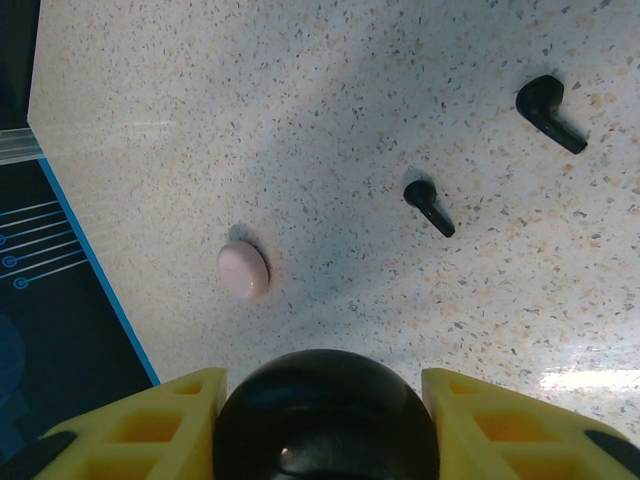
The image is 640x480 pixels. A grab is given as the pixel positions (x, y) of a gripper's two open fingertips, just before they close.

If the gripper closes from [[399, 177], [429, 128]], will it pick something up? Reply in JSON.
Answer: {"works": false, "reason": "misses"}

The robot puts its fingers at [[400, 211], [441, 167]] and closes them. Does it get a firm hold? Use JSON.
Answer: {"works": true}

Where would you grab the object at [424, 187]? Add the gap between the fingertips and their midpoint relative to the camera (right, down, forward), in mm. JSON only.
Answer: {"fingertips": [[402, 226], [452, 160]], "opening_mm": 46, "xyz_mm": [52, -24, 197]}

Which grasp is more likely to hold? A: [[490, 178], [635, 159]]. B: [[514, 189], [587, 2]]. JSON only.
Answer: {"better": "B", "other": "slips"}

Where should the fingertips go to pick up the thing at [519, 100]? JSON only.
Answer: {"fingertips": [[502, 139], [608, 92]]}

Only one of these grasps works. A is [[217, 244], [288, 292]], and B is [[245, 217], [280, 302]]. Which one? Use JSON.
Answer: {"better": "A", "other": "slips"}

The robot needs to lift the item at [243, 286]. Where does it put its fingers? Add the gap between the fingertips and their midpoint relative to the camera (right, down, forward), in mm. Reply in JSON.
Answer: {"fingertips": [[231, 226], [269, 305]], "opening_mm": 71, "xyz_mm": [-57, 18, 315]}

